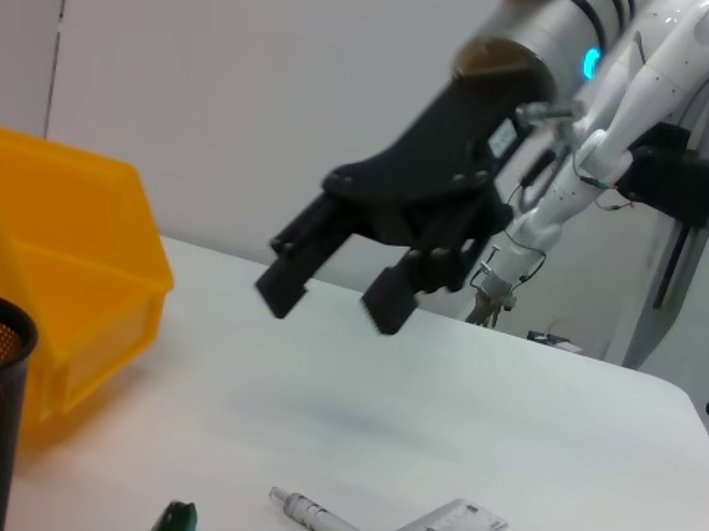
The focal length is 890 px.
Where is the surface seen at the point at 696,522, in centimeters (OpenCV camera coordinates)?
(19.8, 15.0, 52.2)

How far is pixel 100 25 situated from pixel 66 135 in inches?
4.01

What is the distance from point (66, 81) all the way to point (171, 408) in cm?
41.0

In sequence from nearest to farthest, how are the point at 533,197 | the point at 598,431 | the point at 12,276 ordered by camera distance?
1. the point at 12,276
2. the point at 598,431
3. the point at 533,197

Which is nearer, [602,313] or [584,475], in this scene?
[584,475]

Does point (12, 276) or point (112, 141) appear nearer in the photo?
point (12, 276)

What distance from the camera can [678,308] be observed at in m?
1.978

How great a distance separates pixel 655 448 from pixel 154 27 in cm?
52.4

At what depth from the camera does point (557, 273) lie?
248.1cm

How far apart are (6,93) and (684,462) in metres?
0.586

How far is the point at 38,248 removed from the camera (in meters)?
0.505

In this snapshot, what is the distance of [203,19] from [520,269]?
1332 millimetres

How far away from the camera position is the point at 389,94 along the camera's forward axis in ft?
2.525

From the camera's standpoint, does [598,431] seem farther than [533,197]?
No

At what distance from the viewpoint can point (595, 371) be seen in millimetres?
738

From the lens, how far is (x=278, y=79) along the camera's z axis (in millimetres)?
775

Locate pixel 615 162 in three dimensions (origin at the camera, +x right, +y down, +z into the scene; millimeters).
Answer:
(542, -215, 1882)

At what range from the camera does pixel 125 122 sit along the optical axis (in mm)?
796

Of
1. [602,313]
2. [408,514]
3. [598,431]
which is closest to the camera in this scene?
[408,514]

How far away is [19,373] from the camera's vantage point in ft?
0.933

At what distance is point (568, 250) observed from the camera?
2.464 metres

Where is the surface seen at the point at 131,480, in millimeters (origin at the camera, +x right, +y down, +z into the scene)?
(-105, 101, 418)

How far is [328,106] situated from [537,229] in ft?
3.973
